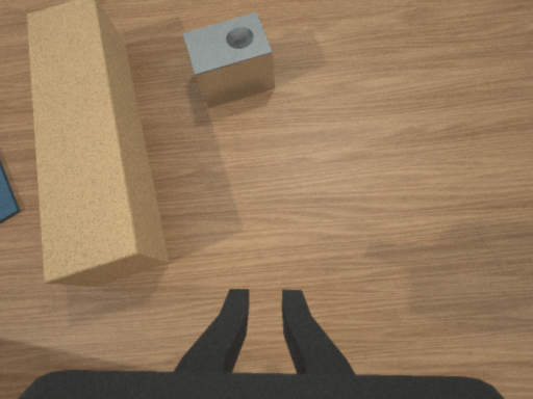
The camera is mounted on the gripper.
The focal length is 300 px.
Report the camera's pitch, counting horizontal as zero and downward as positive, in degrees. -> About 71 deg
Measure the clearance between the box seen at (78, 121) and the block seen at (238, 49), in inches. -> About 2.3 inches
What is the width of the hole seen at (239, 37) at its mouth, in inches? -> About 0.8 inches
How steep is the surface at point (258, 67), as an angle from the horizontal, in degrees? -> About 90 deg
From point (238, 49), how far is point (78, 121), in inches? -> About 4.9 inches
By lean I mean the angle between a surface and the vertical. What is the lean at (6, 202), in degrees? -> About 89 deg
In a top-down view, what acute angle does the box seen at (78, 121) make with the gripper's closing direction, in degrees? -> About 72 deg
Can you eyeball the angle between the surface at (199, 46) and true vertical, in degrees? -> About 90 deg
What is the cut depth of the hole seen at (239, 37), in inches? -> About 0.5 inches
